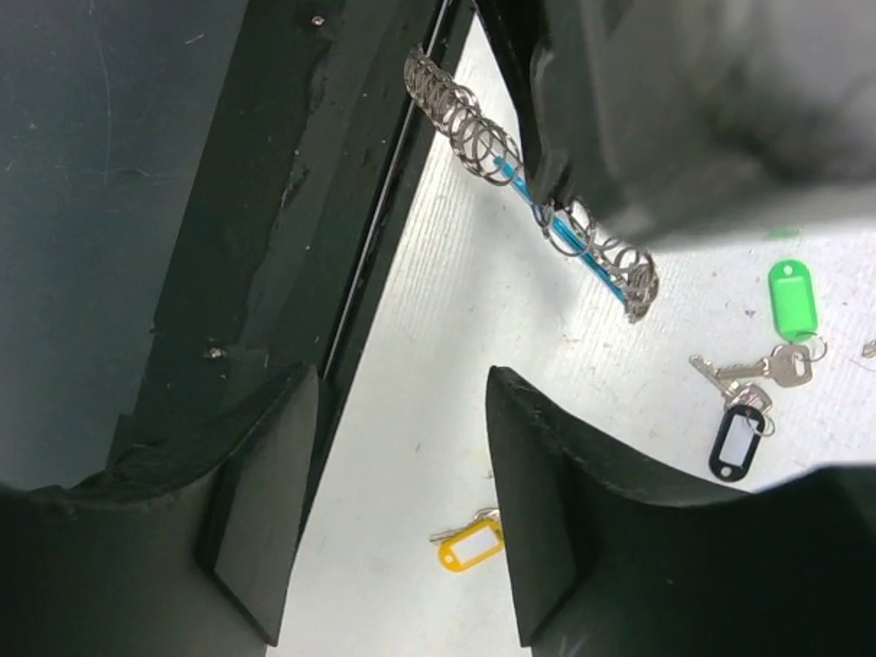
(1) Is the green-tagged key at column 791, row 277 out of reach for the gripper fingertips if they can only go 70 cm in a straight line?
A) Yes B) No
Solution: B)
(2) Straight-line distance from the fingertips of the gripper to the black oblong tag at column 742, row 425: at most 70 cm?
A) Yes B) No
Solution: A)
